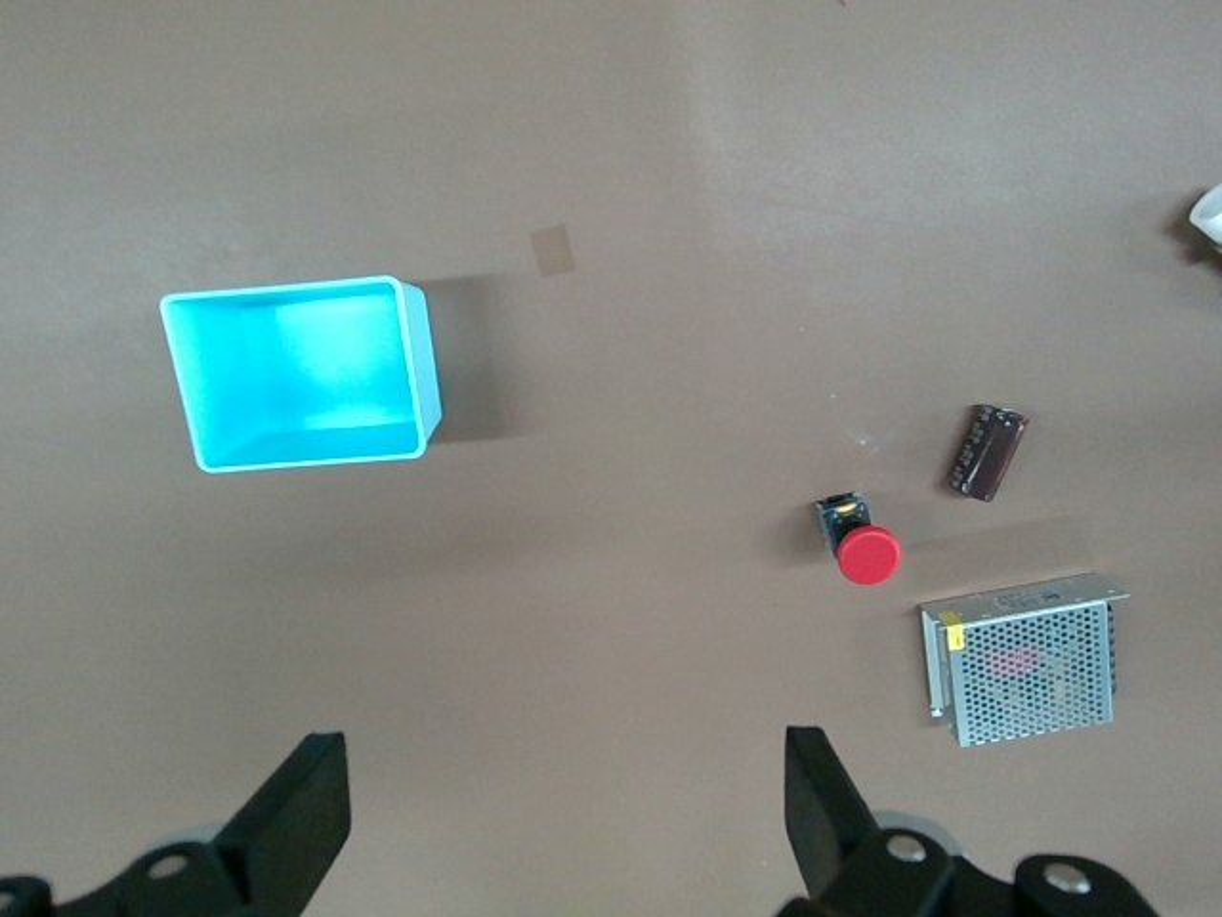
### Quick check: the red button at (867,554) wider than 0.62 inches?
Yes.

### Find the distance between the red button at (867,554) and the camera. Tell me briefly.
Somewhere near 17.9 inches.

